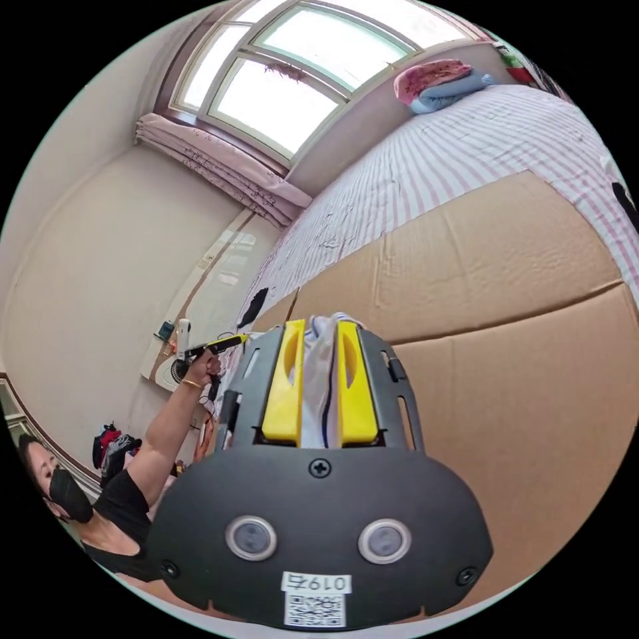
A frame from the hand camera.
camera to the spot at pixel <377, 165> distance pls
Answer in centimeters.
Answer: 71.6 centimeters, roughly.
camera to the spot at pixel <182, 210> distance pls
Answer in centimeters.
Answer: 138.0 centimeters, roughly.
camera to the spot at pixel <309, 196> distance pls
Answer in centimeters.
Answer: 161.0 centimeters, roughly.
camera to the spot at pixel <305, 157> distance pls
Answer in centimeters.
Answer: 131.3 centimeters, roughly.
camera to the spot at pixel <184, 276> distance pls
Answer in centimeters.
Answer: 134.1 centimeters, roughly.
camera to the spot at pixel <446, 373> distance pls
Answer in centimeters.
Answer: 15.2 centimeters, roughly.
